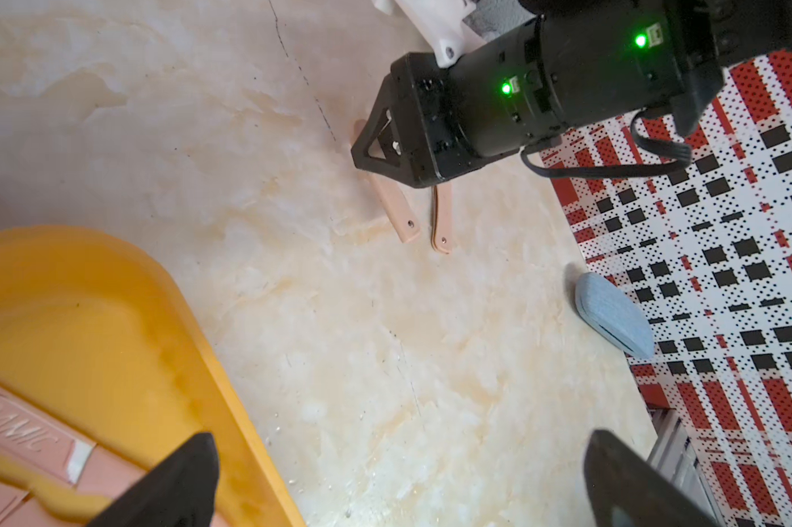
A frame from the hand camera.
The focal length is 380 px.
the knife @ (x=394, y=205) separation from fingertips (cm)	25.9
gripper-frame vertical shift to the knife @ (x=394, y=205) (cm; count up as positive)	-4.5
